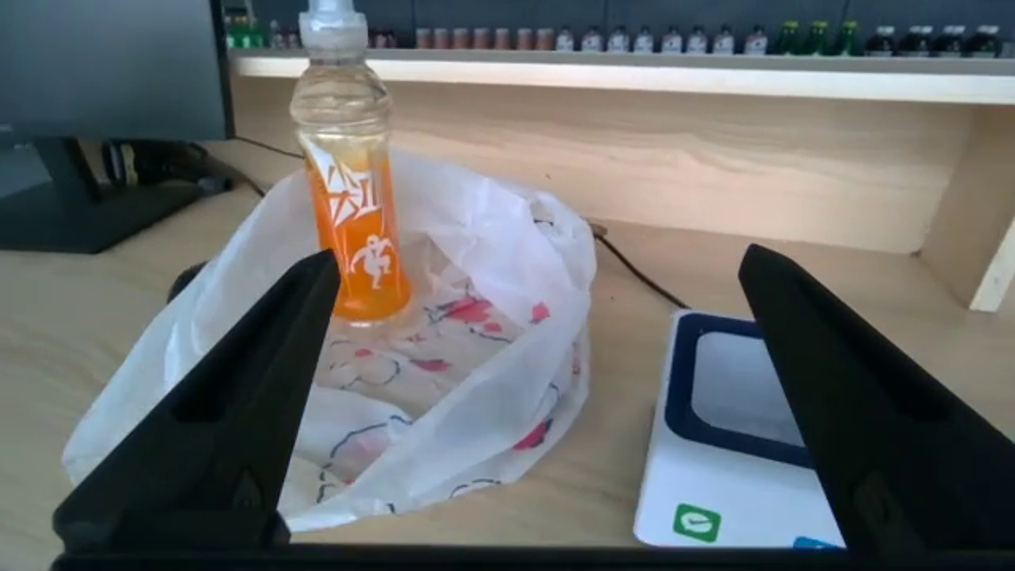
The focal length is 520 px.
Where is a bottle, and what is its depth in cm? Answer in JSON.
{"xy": [340, 108], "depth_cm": 32.9}
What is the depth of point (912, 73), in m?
0.38
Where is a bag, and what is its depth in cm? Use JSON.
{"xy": [446, 403], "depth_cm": 27.8}
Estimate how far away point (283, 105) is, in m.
0.67
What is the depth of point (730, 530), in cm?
22.5
